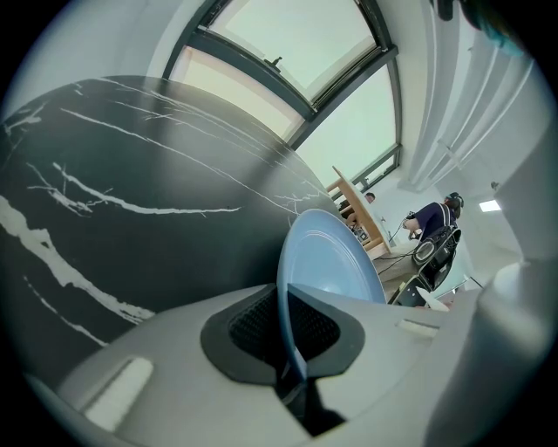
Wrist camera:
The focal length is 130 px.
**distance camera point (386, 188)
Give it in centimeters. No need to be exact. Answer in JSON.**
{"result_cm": 258}

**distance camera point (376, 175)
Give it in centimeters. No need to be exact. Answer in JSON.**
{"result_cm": 240}

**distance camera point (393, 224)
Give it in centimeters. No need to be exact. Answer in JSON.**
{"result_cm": 261}

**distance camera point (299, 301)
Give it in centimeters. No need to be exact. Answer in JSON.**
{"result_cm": 8}

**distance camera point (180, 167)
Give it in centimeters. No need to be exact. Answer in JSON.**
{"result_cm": 11}

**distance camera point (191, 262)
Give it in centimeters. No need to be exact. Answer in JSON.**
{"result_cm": 8}

